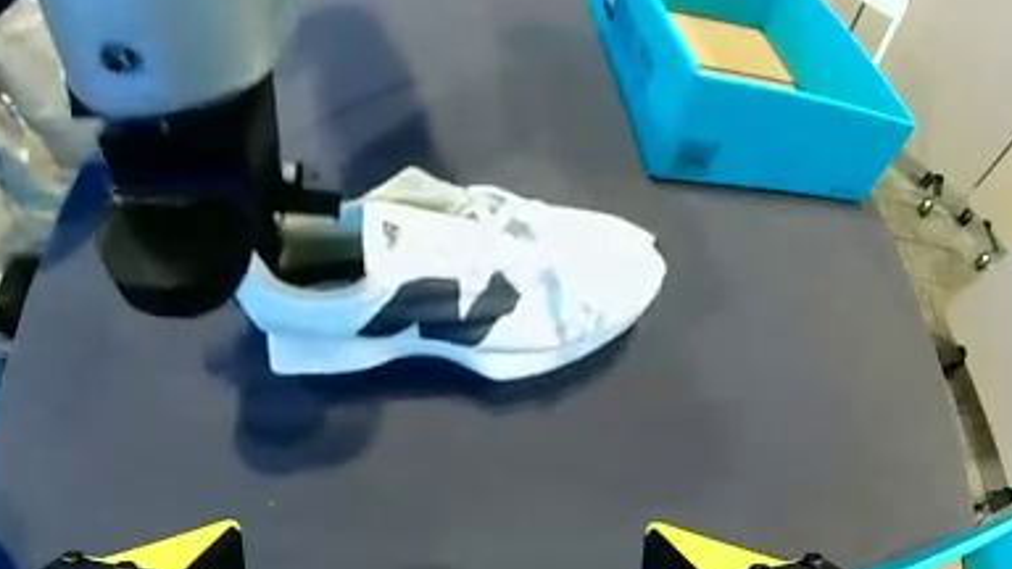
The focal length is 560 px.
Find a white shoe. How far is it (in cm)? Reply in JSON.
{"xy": [475, 291], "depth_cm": 32.7}
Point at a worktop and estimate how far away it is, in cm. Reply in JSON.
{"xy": [436, 557], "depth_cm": 36.7}
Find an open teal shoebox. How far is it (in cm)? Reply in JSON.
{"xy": [726, 80], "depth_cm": 40.3}
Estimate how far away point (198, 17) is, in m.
0.139
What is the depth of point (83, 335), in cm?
43.9
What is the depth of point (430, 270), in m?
0.313
